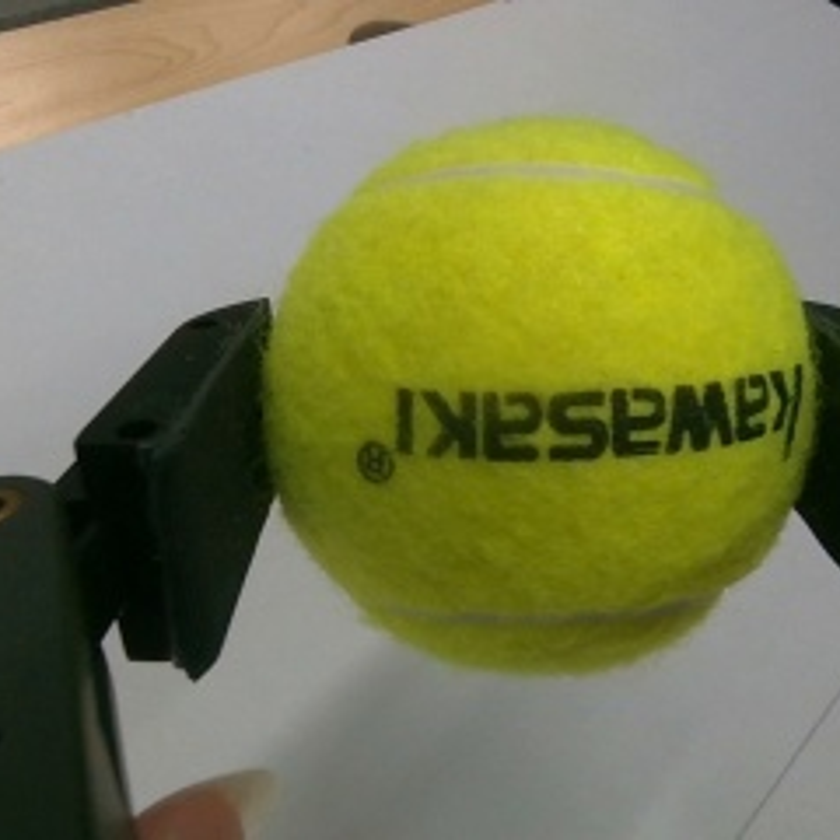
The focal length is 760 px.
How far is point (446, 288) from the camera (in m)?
0.06
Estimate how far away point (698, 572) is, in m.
0.07
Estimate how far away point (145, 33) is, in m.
0.34
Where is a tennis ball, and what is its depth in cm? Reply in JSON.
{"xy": [537, 400], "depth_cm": 6.2}
